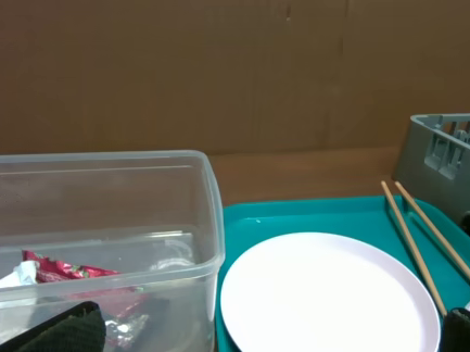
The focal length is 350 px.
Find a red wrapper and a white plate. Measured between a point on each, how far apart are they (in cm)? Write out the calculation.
Red wrapper: pixel (54, 271), depth ≈ 27.8 cm
White plate: pixel (330, 314), depth ≈ 31.3 cm
Gap across the image ≈ 22.9 cm
Depth gap = 31.3 − 27.8 = 3.5 cm
Distance = √(gap across the image² + depth gap²) = √(22.9² + 3.5²) = 23.2 cm
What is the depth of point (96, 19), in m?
0.477
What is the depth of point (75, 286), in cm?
19.1
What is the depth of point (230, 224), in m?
0.428
